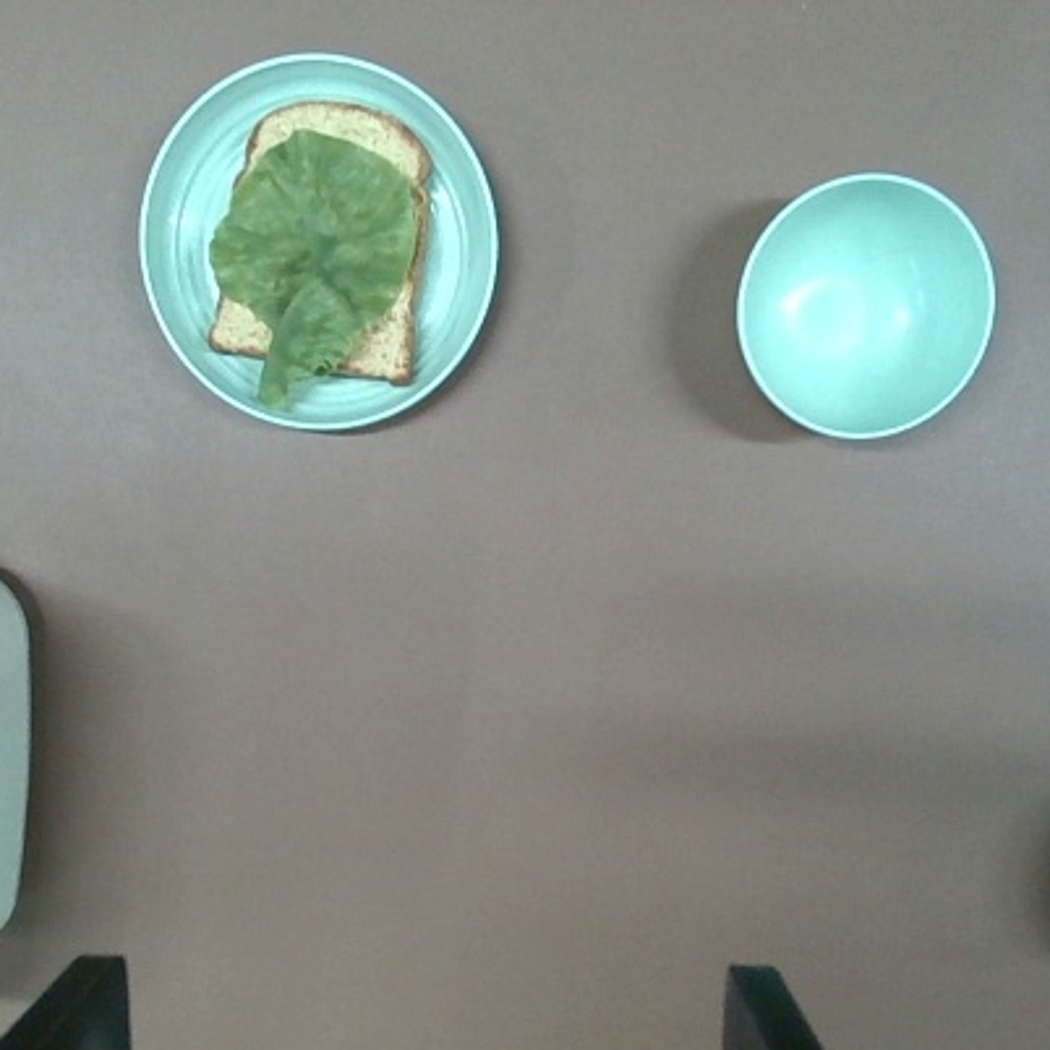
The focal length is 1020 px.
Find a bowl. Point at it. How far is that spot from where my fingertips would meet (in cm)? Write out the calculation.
Where the fingertips would meet: at (427, 1020), depth ≈ 16.4 cm
Bowl: at (868, 275), depth ≈ 56.6 cm
Ahead = object depth - fingertip depth = 56.6 - 16.4 = 40.2 cm
Right of the fingertips ≈ 22.2 cm
Down from the fingertips ≈ -26.6 cm
Straight-line distance = sqrt(ahead^2 + right^2 + down^2) = sqrt(40.2^2 + 22.2^2 + (-26.6)^2) = 53.1 cm
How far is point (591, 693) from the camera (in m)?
0.625
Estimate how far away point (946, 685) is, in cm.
61.9
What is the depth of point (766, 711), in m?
0.624
